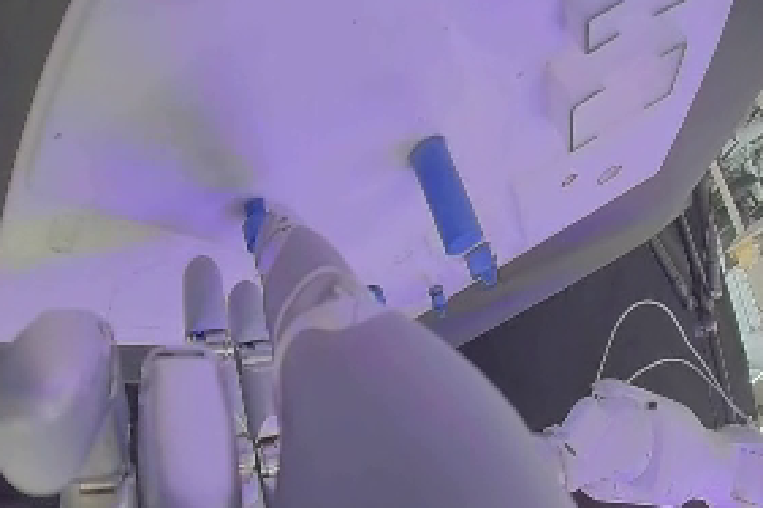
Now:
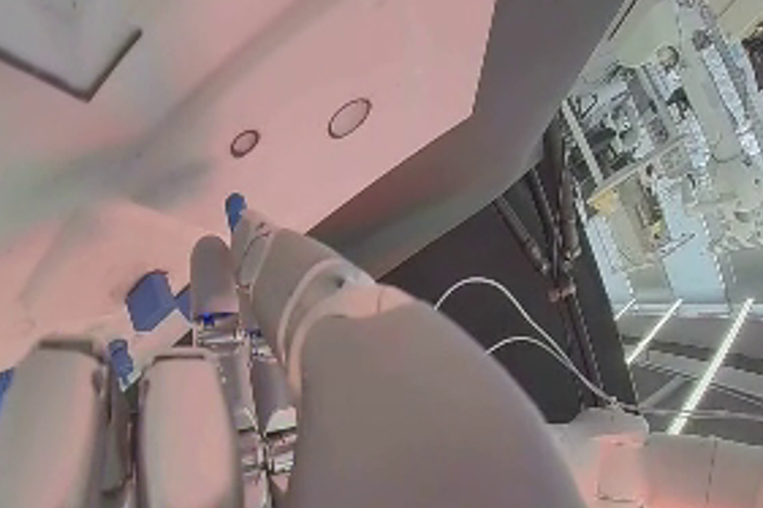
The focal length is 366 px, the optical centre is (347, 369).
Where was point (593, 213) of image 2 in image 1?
[733, 264]
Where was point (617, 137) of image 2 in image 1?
[758, 183]
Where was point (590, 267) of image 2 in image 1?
[730, 315]
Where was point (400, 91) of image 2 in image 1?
[630, 159]
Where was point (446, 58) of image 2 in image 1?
[655, 142]
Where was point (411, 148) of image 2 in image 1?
[620, 192]
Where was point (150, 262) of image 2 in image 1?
[488, 234]
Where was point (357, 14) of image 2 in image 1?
[630, 125]
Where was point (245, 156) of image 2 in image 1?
[562, 185]
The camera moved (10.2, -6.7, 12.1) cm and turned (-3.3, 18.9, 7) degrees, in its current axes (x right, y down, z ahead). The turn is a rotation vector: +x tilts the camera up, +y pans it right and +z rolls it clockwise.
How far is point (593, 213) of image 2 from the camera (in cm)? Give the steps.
Match in image 1: (733, 264)
Lens distortion: too large to triangulate
Depth by eye ~ 259.7 cm
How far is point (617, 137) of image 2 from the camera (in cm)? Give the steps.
Match in image 1: (758, 183)
Lens distortion: too large to triangulate
Depth by eye ~ 237.9 cm
